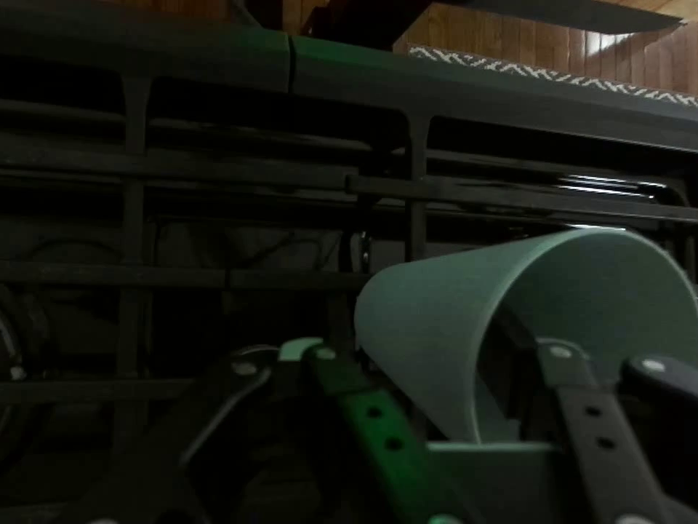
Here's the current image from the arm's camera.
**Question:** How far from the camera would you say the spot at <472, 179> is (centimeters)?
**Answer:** 35.2 centimetres

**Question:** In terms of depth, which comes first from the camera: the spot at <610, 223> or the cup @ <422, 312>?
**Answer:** the cup @ <422, 312>

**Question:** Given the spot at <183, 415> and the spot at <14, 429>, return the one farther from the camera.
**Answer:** the spot at <14, 429>

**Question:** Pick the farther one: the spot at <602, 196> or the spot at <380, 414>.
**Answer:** the spot at <602, 196>

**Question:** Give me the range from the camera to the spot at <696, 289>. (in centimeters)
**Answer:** 36.4 centimetres

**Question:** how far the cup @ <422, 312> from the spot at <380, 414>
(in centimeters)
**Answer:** 10.0 centimetres

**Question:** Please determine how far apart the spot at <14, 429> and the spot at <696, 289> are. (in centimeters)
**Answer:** 41.1 centimetres

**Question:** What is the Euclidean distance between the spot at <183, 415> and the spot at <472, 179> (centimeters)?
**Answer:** 28.7 centimetres

